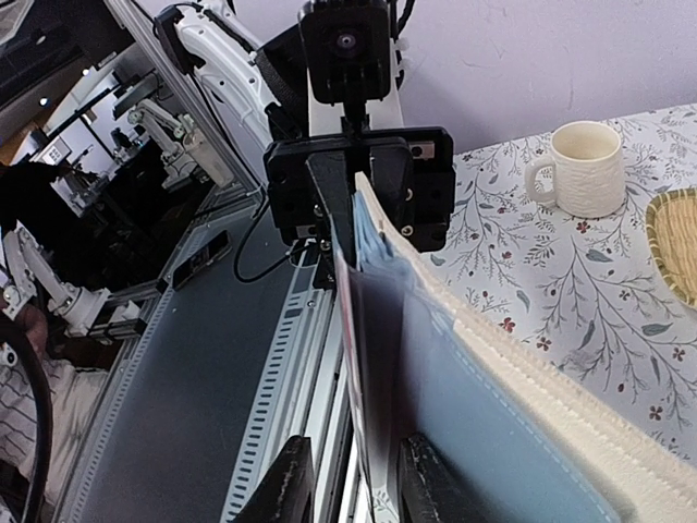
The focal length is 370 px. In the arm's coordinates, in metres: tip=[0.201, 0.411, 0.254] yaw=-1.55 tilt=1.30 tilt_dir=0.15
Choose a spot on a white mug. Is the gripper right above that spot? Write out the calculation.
White mug: at (586, 163)
Where the gripper would land: (381, 466)
Error right in the picture ~ 0.213 m
Error up in the picture ~ 0.286 m
Picture right, in the arm's axes = (cos(yaw), sin(yaw)) = (cos(-1.55), sin(-1.55)) = (0.021, -1.000)
Picture up, in the arm's axes = (-sin(yaw), cos(yaw)) = (1.000, 0.021)
Move = error right * picture right + error up * picture up = 0.213 * (0.021, -1.000) + 0.286 * (1.000, 0.021) = (0.290, -0.207) m
Goal = tip + move = (0.201, 0.411) + (0.290, -0.207) = (0.491, 0.204) m
Length of the move = sqrt(0.290**2 + (-0.207)**2) = 0.356 m
Lined up (within 0.02 m)? 0.356 >= 0.02, so no
